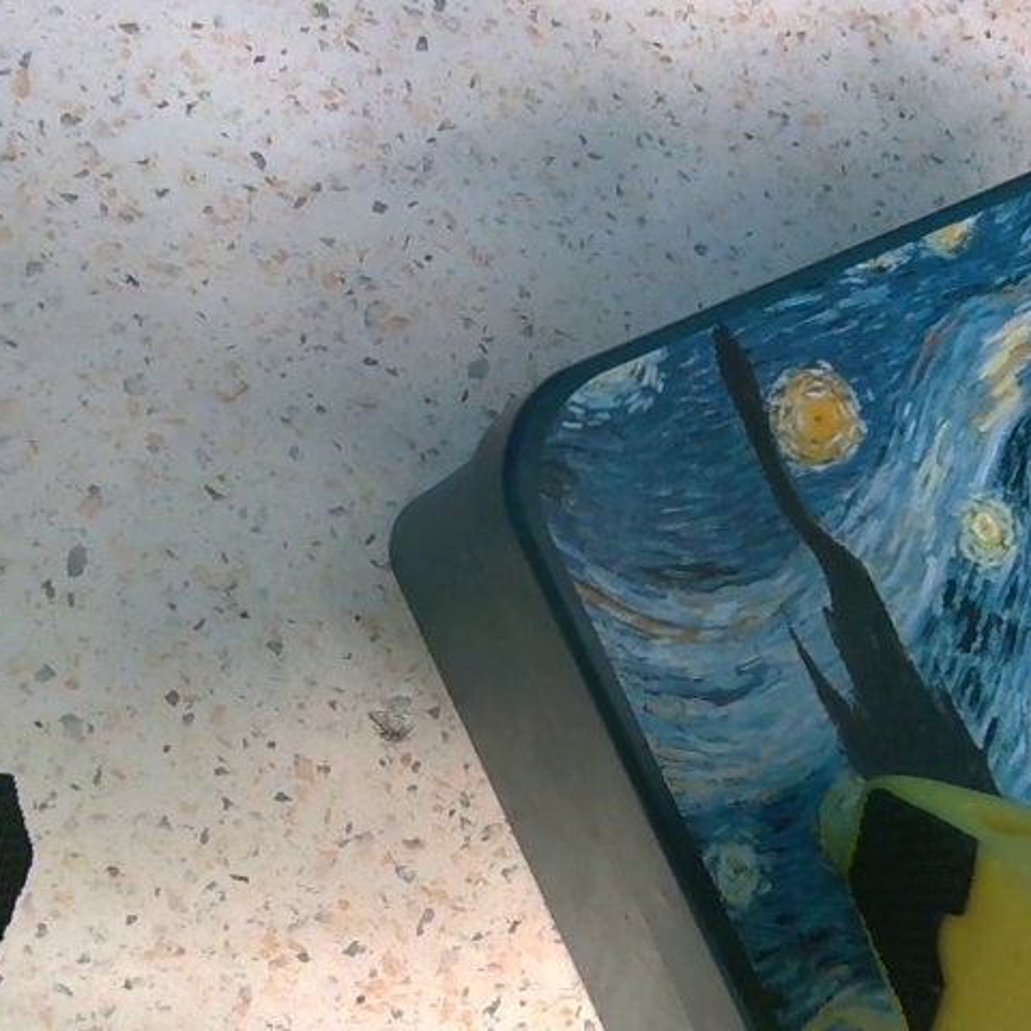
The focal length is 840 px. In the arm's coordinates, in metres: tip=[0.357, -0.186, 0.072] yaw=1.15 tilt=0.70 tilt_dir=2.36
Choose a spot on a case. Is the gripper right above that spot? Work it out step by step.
Case: at (763, 623)
Spot straight below the gripper: (335, 759)
Error right in the picture ≈ 0.036 m
Error up in the picture ≈ 0.023 m
Picture right, in the arm's axes = (cos(yaw), sin(yaw)) = (cos(1.15), sin(1.15)) = (0.408, 0.913)
Picture up, in the arm's axes = (-sin(yaw), cos(yaw)) = (-0.913, 0.408)
Move = error right * picture right + error up * picture up = 0.036 * (0.408, 0.913) + 0.023 * (-0.913, 0.408) = (-0.006, 0.042) m
Goal = tip + move = (0.357, -0.186) + (-0.006, 0.042) = (0.351, -0.144) m
Length of the move = sqrt((-0.006)^2 + 0.042^2) = 0.042 m
Lined up (within 0.02 m)? 0.042 >= 0.02, so no
